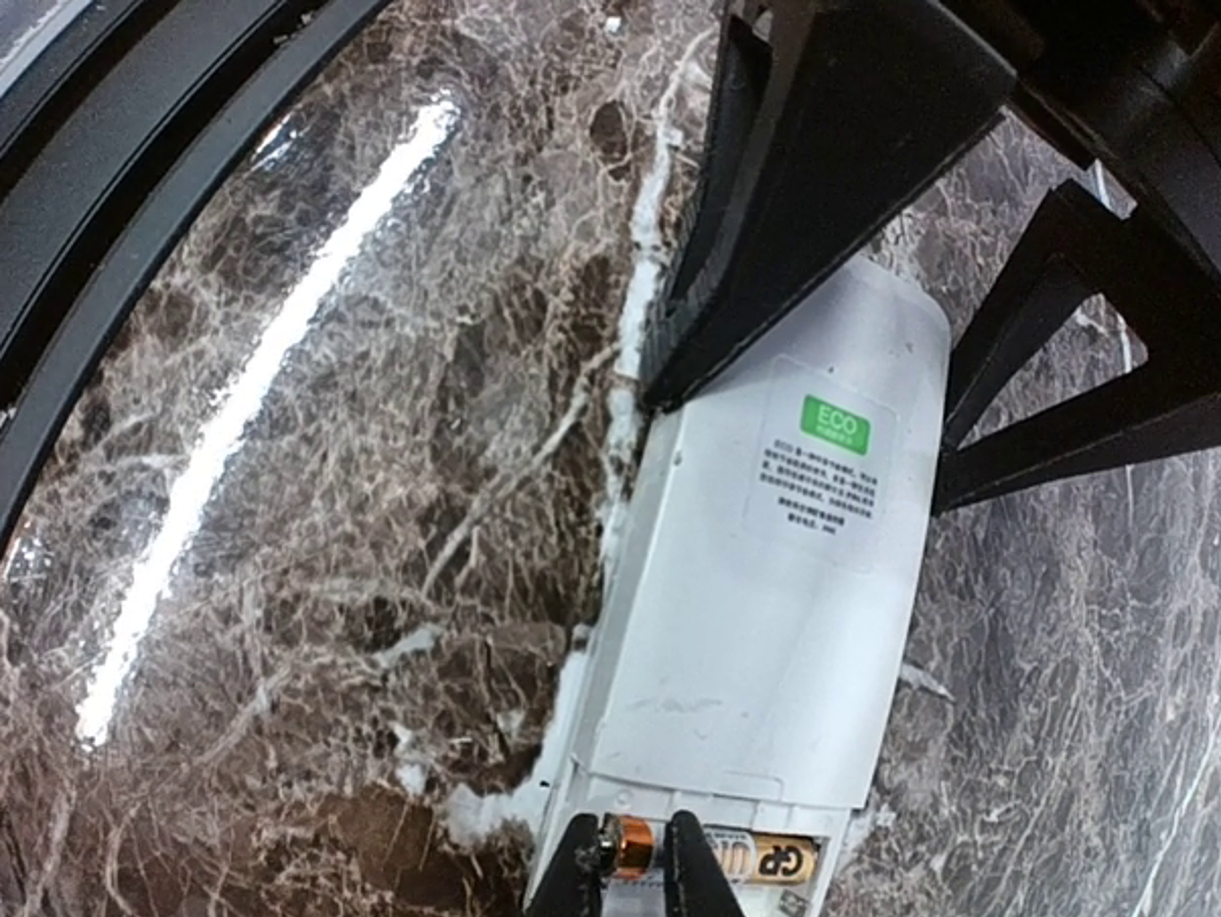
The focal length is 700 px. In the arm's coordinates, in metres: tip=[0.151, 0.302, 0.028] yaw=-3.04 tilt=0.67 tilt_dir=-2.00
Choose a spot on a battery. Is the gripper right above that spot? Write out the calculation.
Battery: pixel (751, 857)
Going straight down, the gripper lands at: (629, 839)
Offset right in the picture ≈ 0.023 m
Offset up in the picture ≈ -0.009 m
Picture right, in the arm's axes = (cos(yaw), sin(yaw)) = (cos(-3.04), sin(-3.04)) = (-0.995, -0.101)
Picture up, in the arm's axes = (-sin(yaw), cos(yaw)) = (0.101, -0.995)
Move = offset right × picture right + offset up × picture up = 0.023 × (-0.995, -0.101) + (-0.009) × (0.101, -0.995) = (-0.024, 0.007) m
Goal = tip + move = (0.151, 0.302) + (-0.024, 0.007) = (0.127, 0.309) m
Distance to move = √((-0.024)² + 0.007²) = 0.025 m
Lined up (within 0.02 m)? 0.025 ≥ 0.02, so no
